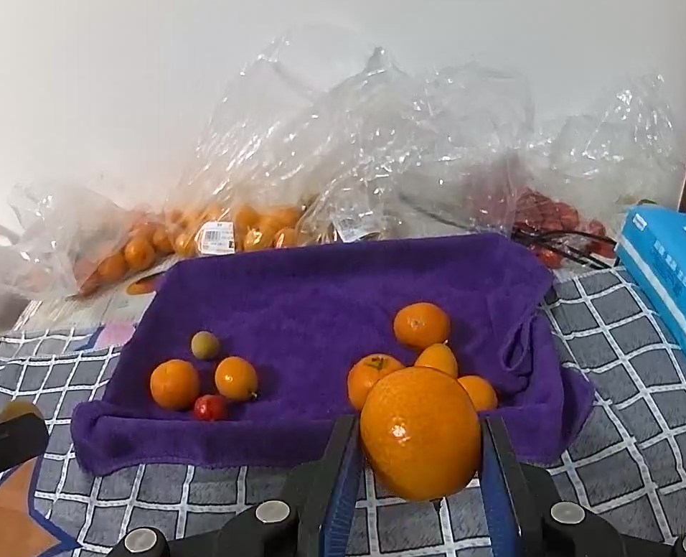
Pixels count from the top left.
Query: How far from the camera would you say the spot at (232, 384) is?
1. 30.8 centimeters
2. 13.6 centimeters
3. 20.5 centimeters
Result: 1. 30.8 centimeters
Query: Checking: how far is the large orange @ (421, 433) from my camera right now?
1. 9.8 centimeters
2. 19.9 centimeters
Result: 1. 9.8 centimeters
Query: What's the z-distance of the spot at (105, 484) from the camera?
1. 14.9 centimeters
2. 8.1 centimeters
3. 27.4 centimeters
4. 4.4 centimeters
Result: 3. 27.4 centimeters
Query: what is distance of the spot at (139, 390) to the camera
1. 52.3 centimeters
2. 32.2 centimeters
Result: 2. 32.2 centimeters
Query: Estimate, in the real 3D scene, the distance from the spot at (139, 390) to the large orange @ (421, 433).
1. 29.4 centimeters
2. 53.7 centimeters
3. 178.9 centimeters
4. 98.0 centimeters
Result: 1. 29.4 centimeters
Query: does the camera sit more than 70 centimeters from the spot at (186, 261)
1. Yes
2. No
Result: 2. No
